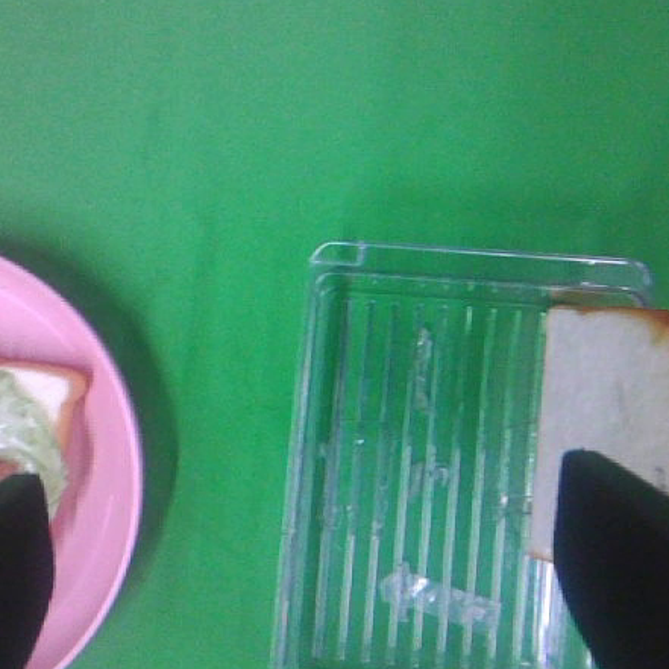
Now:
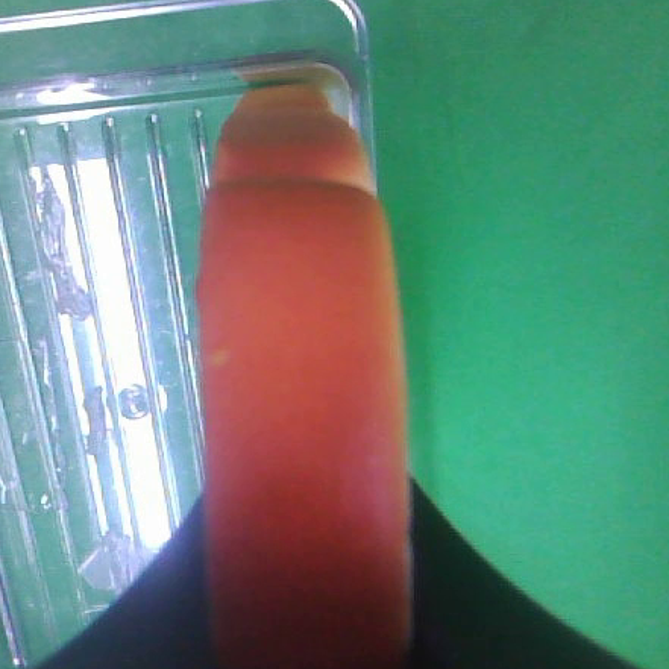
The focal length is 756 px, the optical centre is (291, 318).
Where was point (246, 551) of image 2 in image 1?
moved
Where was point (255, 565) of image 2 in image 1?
moved
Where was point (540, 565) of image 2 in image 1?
out of view
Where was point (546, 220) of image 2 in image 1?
out of view
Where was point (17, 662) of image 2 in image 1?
[314, 652]
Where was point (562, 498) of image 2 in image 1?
out of view
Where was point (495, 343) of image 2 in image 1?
out of view
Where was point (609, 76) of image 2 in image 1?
out of view
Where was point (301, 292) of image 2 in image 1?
out of view
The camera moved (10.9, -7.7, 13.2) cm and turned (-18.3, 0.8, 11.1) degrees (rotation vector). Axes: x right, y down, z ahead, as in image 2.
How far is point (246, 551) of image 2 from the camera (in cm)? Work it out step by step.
In image 1: it moved, so can't triangulate
Depth ~ 6.7 cm
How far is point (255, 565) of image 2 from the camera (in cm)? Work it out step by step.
In image 1: it moved, so can't triangulate
Depth ~ 6.6 cm
